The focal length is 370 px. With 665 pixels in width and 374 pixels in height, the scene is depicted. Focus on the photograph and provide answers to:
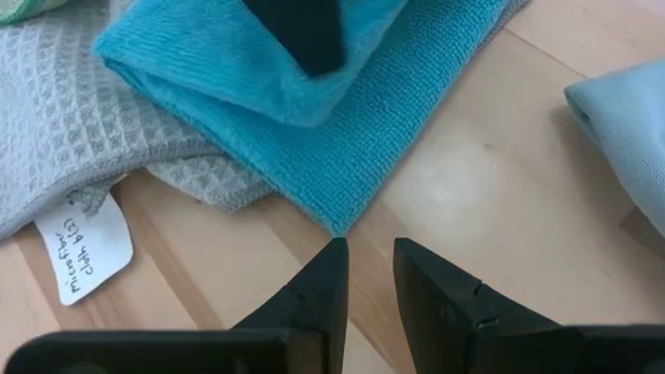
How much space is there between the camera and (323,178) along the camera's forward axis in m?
0.133

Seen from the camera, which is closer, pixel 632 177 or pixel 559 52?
pixel 632 177

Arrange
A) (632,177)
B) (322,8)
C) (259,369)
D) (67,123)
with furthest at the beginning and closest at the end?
(67,123)
(632,177)
(322,8)
(259,369)

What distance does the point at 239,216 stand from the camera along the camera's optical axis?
0.149 m

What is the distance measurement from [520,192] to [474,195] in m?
0.017

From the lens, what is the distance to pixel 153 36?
120mm

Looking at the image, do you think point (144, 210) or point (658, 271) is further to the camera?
point (144, 210)

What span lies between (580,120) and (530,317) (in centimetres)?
10.7

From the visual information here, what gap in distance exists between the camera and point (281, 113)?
0.117 m

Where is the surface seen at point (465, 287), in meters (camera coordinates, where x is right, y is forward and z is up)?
(0.026, 0.072, -0.019)

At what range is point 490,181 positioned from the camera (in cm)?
13.9

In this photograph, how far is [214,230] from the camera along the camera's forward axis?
148 mm

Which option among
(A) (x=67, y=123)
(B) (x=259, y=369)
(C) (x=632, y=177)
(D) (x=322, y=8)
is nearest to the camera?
(B) (x=259, y=369)

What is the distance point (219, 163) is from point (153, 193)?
0.112ft

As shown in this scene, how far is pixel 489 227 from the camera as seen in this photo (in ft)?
0.439

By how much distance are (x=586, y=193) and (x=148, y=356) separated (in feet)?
0.483

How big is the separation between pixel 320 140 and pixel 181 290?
0.078 meters

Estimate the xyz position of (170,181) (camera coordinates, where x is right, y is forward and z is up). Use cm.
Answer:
(-6.5, 14.9, 0.2)

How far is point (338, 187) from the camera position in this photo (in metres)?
0.133

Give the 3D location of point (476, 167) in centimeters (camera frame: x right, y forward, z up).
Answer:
(5.5, 14.2, 0.8)

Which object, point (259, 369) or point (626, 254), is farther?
point (626, 254)

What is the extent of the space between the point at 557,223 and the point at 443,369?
8.4 centimetres

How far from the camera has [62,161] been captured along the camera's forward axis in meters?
0.144
